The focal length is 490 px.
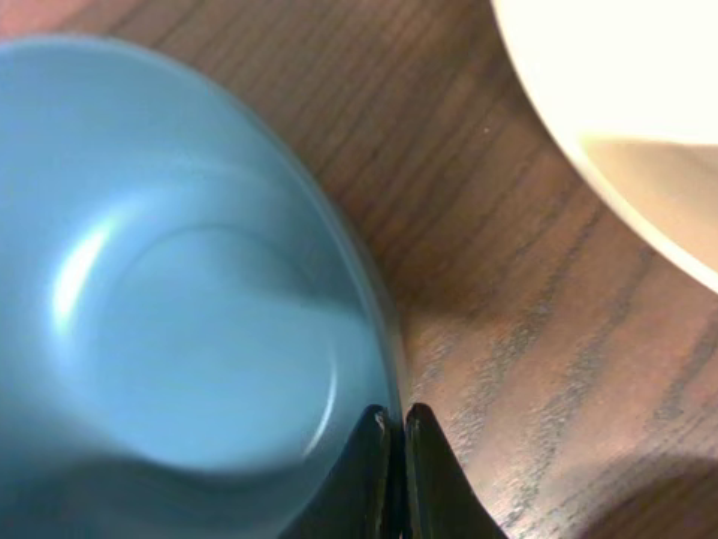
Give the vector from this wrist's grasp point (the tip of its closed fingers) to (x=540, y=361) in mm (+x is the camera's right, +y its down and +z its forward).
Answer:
(48, -7, 46)

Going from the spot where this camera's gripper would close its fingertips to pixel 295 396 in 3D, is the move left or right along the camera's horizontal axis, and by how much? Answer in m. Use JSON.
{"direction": "left", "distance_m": 0.026}

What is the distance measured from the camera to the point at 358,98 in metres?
0.159

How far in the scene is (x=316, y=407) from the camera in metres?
0.152

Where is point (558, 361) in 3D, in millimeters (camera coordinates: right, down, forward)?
(59, 27, 139)

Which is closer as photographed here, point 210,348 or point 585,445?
point 585,445

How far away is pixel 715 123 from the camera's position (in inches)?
4.99

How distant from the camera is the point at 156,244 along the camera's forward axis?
16.0cm

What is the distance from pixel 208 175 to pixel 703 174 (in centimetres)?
14.2

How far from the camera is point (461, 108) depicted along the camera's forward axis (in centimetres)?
14.8

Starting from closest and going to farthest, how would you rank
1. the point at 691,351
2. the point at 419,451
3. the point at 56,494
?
the point at 419,451 < the point at 691,351 < the point at 56,494

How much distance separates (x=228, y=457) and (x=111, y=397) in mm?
43

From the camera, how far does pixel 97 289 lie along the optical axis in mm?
164

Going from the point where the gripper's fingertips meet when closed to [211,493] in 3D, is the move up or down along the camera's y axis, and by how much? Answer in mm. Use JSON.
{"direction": "down", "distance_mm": 37}

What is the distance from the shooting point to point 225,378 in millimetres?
158

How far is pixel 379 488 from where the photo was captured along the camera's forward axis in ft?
0.221

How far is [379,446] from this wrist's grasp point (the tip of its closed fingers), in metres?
0.019

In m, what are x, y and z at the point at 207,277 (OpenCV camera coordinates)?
(-0.048, 0.003, 0.158)

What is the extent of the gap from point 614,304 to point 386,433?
0.288 ft

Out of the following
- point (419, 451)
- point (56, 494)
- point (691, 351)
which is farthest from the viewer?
point (56, 494)

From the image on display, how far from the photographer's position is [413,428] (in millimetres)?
81

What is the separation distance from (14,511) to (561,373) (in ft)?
0.538

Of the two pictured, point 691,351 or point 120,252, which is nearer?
point 691,351

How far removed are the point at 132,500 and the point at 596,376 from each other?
14.8 cm

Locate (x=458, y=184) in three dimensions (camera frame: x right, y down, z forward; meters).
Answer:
(0.031, -0.026, 0.149)

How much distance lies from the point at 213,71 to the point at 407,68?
0.233 ft
